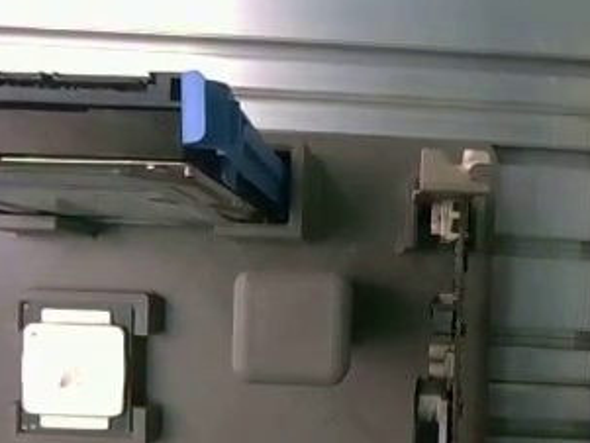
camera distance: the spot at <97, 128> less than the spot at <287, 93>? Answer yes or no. yes
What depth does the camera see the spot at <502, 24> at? Somewhere near 0.340 m.
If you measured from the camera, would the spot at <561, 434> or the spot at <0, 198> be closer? The spot at <0, 198> is nearer.
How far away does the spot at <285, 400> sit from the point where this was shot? Roughly 0.333 m from the viewpoint.
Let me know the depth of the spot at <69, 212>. 0.309 m, roughly.
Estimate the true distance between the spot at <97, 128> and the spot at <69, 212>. roughly 0.123 m
